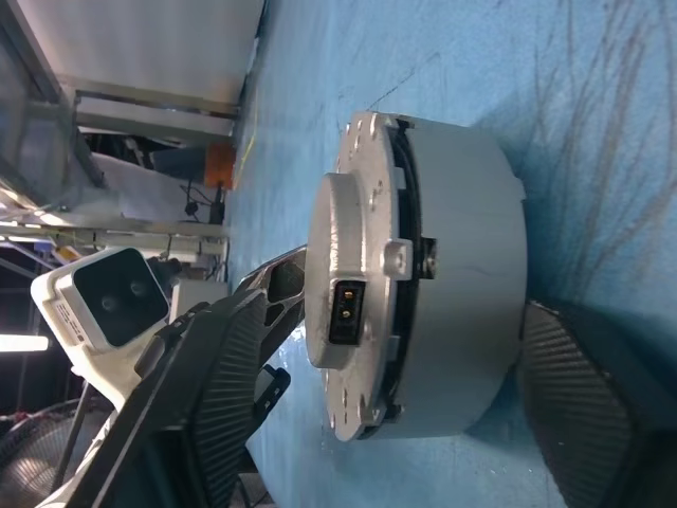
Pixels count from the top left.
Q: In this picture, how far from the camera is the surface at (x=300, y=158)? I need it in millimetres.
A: 367
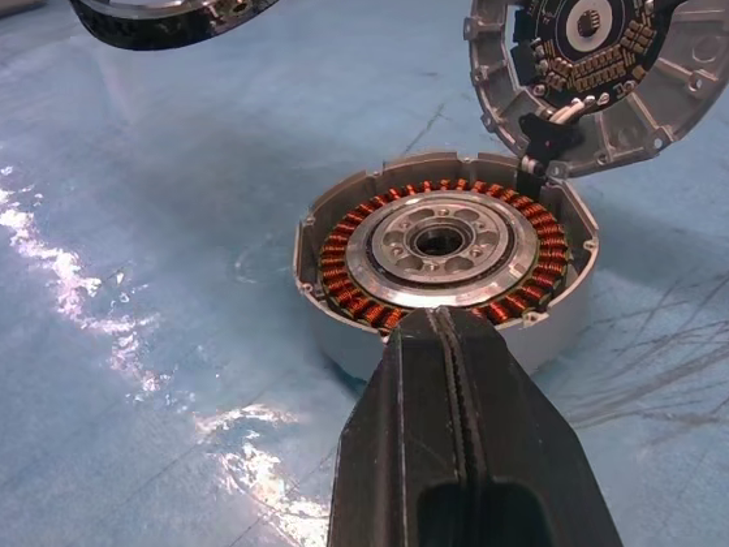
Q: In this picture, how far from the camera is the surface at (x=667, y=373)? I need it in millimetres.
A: 150
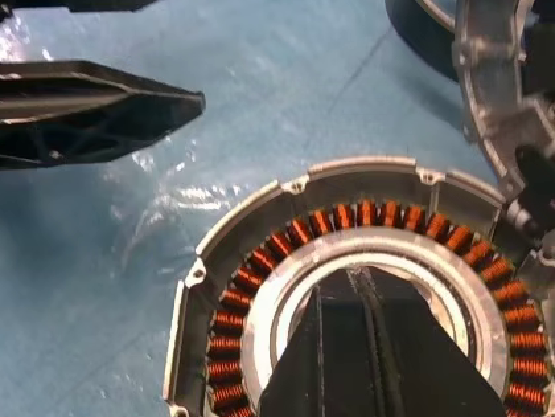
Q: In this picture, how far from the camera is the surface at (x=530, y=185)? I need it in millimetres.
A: 117
